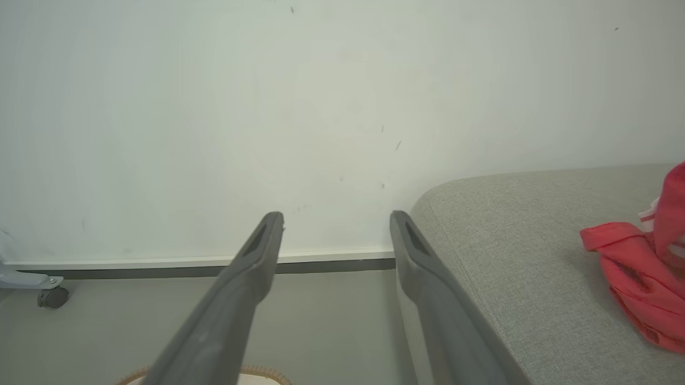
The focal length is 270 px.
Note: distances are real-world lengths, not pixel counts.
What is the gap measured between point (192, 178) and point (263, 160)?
0.556 feet

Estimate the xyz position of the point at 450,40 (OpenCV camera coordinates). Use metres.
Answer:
(0.180, -0.254, 0.454)

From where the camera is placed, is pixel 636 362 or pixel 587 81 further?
pixel 587 81

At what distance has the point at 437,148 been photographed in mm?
538

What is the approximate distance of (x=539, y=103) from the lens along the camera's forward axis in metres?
0.490

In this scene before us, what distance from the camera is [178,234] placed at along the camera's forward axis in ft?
2.174

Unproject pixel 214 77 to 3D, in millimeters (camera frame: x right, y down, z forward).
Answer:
(-231, -208, 496)

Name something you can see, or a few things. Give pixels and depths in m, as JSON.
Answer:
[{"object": "sofa", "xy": [518, 241], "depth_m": 0.276}]

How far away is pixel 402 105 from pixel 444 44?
0.380ft

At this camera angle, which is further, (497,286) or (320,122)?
(320,122)

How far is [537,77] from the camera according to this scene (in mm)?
471

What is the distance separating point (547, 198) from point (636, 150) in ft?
1.339

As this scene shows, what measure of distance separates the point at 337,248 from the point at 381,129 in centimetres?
30.7

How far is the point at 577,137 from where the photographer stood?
0.514m

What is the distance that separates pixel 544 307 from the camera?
210mm

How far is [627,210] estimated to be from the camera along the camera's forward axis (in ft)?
0.918

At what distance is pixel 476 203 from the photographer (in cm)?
35.1

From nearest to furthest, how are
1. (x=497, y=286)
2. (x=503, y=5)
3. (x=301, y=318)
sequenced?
1. (x=497, y=286)
2. (x=503, y=5)
3. (x=301, y=318)
